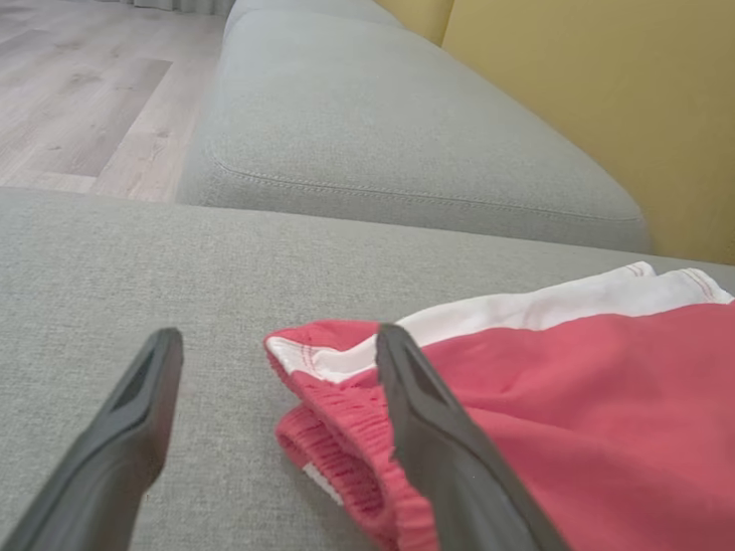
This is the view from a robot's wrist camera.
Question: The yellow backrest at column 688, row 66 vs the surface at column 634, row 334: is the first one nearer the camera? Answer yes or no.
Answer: No

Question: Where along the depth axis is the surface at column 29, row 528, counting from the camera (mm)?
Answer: About 53 millimeters

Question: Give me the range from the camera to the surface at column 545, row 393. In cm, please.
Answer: About 20.2 centimeters

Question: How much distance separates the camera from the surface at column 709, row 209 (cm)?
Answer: About 64.3 centimeters

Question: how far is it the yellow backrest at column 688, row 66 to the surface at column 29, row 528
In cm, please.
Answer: About 82.6 centimeters

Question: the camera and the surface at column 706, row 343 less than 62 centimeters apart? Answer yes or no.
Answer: Yes

